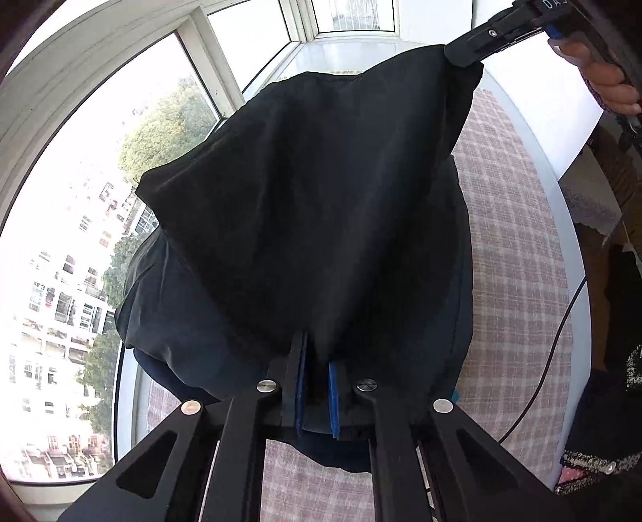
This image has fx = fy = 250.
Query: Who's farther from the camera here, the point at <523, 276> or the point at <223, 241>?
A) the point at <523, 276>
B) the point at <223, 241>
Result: A
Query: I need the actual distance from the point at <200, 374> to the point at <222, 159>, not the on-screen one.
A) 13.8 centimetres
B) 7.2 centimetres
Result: A
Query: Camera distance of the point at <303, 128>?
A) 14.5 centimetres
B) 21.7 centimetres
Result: A
